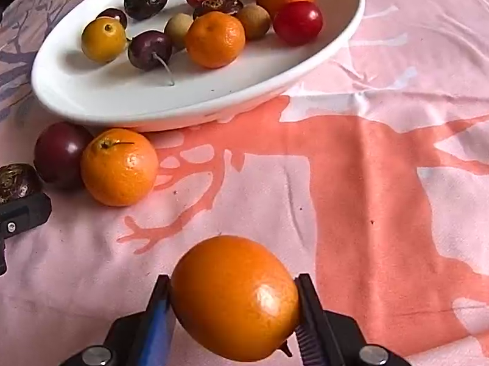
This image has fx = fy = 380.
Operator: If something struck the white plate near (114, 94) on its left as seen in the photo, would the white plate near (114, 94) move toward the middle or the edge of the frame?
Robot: The middle
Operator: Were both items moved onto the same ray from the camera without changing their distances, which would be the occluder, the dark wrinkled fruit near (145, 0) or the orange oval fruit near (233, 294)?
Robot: The orange oval fruit
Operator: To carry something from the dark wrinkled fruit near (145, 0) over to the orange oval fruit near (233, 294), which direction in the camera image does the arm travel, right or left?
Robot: Right
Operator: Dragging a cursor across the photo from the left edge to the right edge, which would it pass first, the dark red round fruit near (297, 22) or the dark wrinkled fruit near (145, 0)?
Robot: The dark wrinkled fruit
